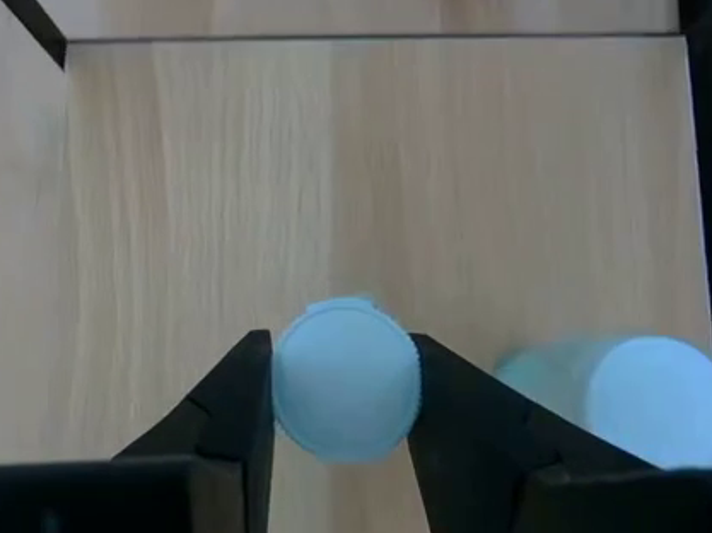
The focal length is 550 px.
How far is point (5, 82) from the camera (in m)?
0.230
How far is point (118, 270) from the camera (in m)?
0.172
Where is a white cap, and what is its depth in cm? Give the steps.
Pixel: (347, 368)
Edges: (345, 298), (345, 462)
Size in pixels = 462 − 298 = 164 px
True size ≈ 2.8 cm
Distance from the camera = focal length × true size / size in pixels = 550 × 2.8 / 164 = 9.4 cm
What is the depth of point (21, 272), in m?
0.218
